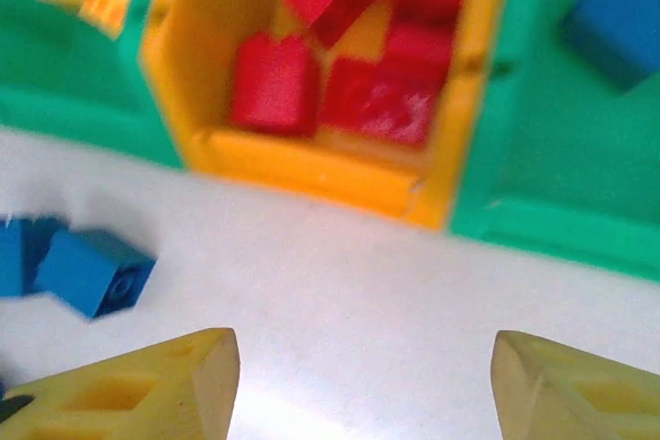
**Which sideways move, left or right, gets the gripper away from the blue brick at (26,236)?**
right

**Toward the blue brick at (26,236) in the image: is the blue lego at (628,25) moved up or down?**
down

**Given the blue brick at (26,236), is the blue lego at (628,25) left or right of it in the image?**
right

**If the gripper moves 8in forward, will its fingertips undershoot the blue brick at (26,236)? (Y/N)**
N

